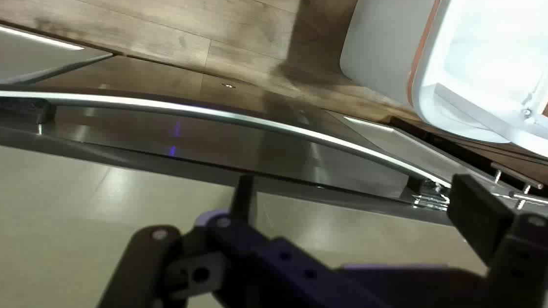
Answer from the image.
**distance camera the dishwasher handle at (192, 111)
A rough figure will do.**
approximately 37 cm

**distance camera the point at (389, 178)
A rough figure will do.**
approximately 49 cm

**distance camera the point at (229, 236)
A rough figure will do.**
approximately 11 cm

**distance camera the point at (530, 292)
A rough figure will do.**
approximately 8 cm

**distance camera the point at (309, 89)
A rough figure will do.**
approximately 122 cm

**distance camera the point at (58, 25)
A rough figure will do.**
approximately 106 cm

